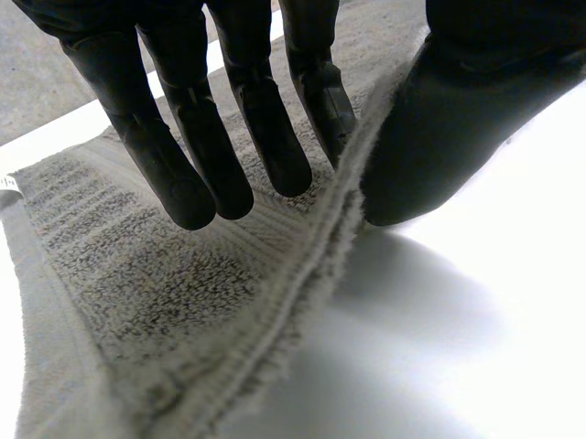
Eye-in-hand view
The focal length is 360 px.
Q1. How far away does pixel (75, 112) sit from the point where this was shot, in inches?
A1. I'd say 23.6 inches.

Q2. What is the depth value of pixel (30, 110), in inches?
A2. Pixel (30, 110) sits about 22.8 inches away.

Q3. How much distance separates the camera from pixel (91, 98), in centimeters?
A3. It's 63.6 centimeters away.

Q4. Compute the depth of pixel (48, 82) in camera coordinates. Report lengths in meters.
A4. The camera is 0.587 meters from pixel (48, 82).

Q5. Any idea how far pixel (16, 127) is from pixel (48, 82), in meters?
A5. Roughly 0.089 meters in a straight line.

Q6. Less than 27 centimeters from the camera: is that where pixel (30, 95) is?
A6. no

